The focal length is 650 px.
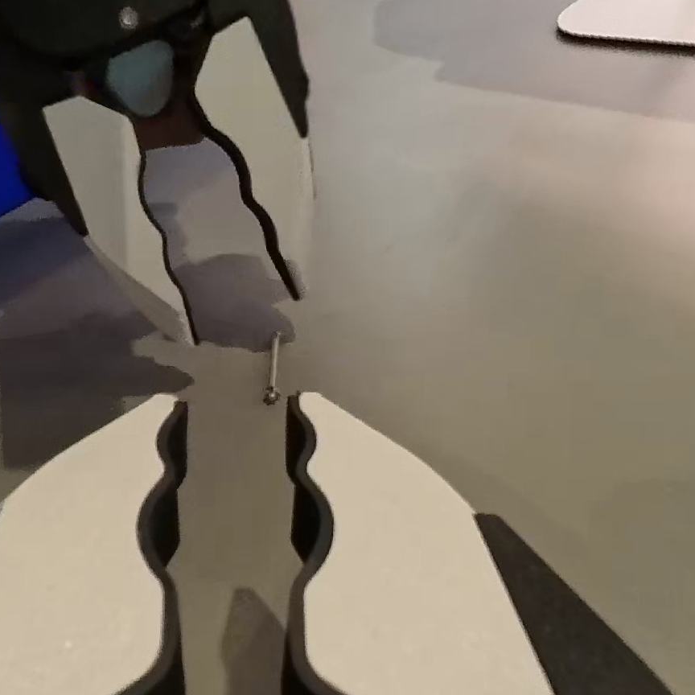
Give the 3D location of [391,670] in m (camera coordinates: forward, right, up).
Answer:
(0.068, 0.005, -0.036)

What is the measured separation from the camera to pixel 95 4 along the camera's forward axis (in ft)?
0.673

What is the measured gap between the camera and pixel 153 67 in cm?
22.8

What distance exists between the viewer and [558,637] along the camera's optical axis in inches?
3.00

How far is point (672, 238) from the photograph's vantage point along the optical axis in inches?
11.11

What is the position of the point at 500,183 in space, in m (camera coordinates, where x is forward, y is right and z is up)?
(0.332, 0.065, 0.070)

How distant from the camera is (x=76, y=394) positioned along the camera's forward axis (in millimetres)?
264

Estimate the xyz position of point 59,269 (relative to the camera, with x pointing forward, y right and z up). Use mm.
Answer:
(342, -159, 40)

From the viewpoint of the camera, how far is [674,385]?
22.7 cm

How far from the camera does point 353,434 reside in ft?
0.368

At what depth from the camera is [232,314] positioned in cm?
28.9

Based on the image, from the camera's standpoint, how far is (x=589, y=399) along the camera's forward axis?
22.7 cm
